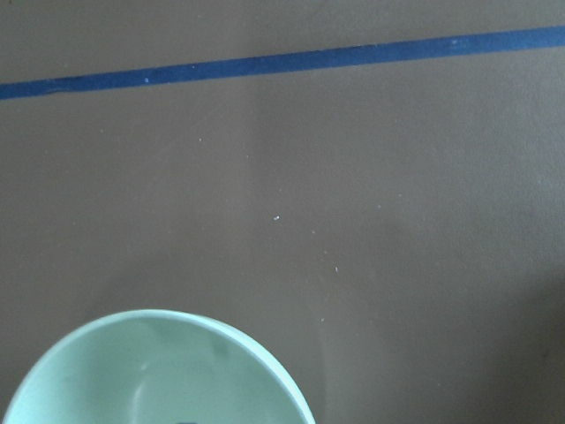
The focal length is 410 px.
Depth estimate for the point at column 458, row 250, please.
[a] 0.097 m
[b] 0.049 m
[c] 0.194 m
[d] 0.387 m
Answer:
c
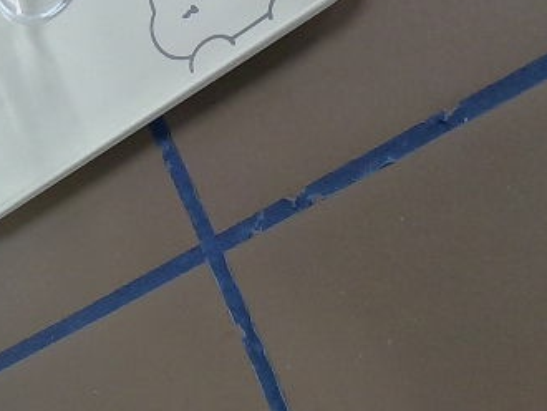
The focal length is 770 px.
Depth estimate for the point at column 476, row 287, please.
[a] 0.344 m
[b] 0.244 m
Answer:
a
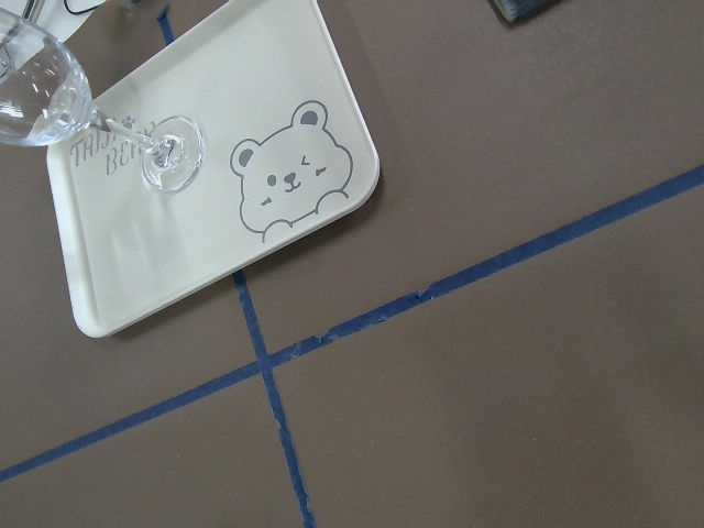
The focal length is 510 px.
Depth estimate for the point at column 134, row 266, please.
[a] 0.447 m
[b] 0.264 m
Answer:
a
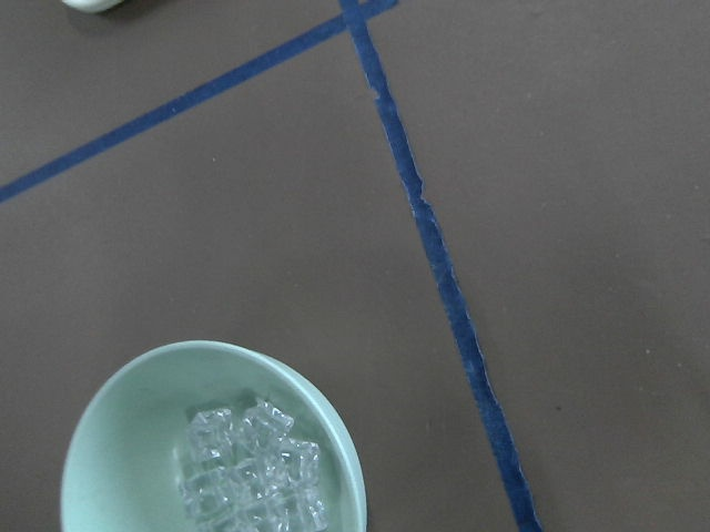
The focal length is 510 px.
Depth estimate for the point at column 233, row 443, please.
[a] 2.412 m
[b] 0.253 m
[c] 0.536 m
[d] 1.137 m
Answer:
b
